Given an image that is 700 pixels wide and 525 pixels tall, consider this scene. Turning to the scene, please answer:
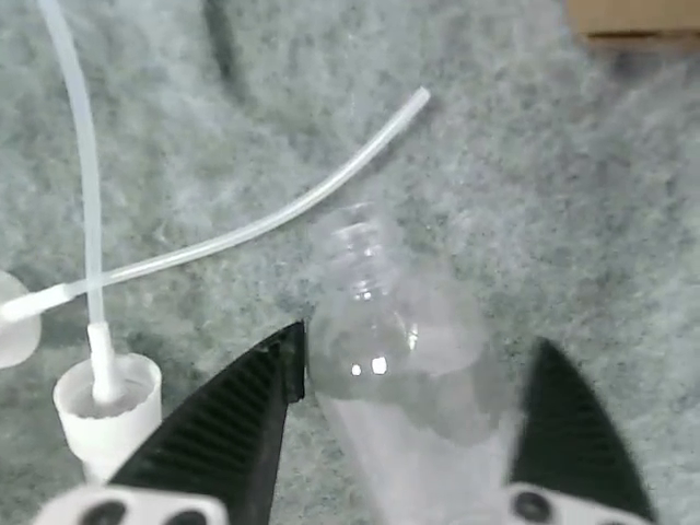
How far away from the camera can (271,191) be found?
11.8 cm

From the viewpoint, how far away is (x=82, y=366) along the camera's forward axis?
0.128m

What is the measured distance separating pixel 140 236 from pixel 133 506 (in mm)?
66

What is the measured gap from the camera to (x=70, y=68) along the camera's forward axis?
10.2 centimetres

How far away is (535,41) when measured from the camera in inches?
4.32

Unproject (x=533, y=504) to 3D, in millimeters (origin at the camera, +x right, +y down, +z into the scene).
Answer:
(27, 35, 72)

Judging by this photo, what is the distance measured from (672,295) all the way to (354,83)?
0.110 meters

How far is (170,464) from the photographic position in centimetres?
8.6

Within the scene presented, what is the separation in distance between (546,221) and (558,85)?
0.110ft

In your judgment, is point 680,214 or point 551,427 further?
point 680,214

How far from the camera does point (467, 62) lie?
0.110m

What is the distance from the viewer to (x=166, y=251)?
121mm

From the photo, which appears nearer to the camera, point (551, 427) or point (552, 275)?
point (551, 427)

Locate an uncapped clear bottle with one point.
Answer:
[394,340]

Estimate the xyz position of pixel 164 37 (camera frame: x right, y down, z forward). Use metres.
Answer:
(-0.037, -0.047, 0.102)

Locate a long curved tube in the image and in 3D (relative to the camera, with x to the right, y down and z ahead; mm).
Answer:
[277, 219], at (-17, -11, 121)

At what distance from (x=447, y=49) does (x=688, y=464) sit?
0.170 m

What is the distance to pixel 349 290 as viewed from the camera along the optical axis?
132 mm
